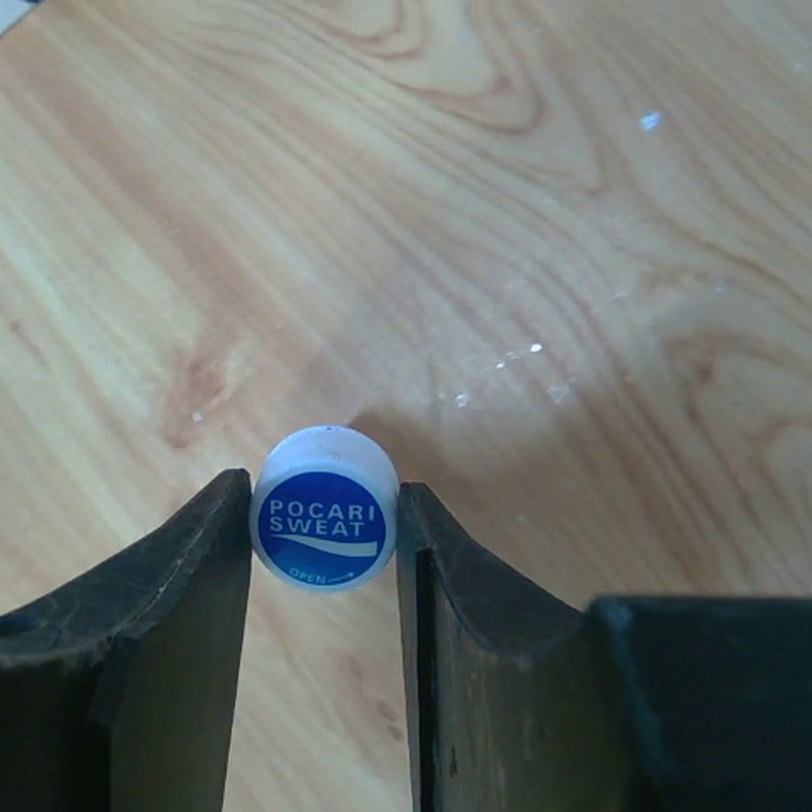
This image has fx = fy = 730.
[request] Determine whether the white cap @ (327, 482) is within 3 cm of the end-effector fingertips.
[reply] yes
